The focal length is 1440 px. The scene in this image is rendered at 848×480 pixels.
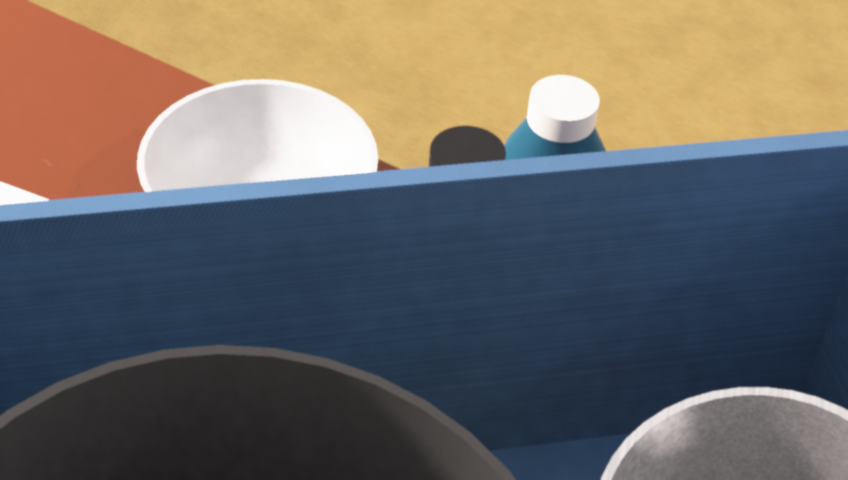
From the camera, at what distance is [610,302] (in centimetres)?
57.3

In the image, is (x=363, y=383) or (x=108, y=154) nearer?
(x=363, y=383)

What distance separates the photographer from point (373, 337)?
56.2cm

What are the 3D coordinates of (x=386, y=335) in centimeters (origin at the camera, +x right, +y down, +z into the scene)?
(-1.5, 3.7, 56.2)

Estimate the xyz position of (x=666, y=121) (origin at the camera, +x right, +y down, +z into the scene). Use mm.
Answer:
(300, -147, 1787)

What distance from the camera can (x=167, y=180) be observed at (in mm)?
722

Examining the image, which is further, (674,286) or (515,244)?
(674,286)

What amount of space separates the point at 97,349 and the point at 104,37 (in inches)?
12.93

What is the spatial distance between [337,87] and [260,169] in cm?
106.6

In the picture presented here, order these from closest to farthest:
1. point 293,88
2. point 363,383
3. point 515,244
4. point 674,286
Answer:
point 363,383, point 515,244, point 674,286, point 293,88

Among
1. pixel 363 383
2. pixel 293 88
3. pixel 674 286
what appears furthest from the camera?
pixel 293 88

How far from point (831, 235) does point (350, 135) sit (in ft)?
0.87

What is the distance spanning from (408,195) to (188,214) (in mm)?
77

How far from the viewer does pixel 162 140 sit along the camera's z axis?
0.73m

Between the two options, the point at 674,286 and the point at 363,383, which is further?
the point at 674,286

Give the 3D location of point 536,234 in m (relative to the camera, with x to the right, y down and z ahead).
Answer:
(0.042, -0.002, 0.536)

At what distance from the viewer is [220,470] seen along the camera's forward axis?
43.0 centimetres

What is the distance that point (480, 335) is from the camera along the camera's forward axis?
573mm

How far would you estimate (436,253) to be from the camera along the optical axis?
0.53 m

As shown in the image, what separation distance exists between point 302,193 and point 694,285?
171 millimetres

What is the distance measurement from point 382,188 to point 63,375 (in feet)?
0.48

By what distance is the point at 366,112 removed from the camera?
1771mm

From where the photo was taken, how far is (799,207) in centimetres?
55.1
